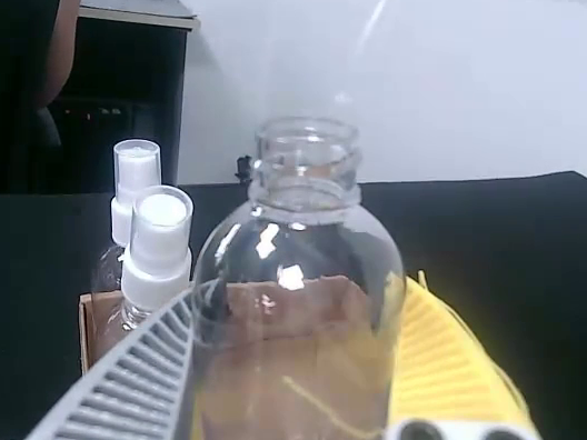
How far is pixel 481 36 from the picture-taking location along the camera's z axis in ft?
2.838

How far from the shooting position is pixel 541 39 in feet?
2.548

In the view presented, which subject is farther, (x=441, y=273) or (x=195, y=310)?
(x=441, y=273)

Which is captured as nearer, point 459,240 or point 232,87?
point 459,240

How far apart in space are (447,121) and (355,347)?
92.0cm

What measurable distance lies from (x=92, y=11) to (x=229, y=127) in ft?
1.642

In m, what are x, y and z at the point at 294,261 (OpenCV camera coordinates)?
(0.000, 0.008, 0.093)

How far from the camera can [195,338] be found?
0.338ft

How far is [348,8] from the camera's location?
1.143m

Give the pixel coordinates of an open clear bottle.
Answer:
[291,326]

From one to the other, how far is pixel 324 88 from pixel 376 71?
191mm

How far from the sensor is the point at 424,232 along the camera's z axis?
0.540 metres

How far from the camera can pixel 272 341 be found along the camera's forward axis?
9.3 centimetres

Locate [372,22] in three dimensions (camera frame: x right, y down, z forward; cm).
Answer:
(17.2, -42.7, 108.5)

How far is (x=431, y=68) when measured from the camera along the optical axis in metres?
0.963

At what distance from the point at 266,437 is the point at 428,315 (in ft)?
0.137

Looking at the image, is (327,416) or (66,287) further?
(66,287)

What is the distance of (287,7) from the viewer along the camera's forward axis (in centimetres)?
134.2
